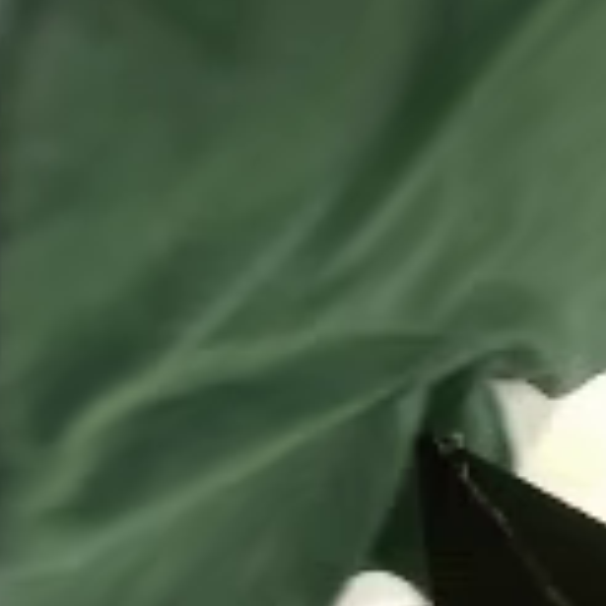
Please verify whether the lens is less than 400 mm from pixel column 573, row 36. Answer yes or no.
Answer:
Yes.
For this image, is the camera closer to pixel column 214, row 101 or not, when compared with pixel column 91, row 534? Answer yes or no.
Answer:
Yes.
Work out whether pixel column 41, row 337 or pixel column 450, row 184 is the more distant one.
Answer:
Pixel column 450, row 184.
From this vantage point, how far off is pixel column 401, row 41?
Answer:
193 mm.
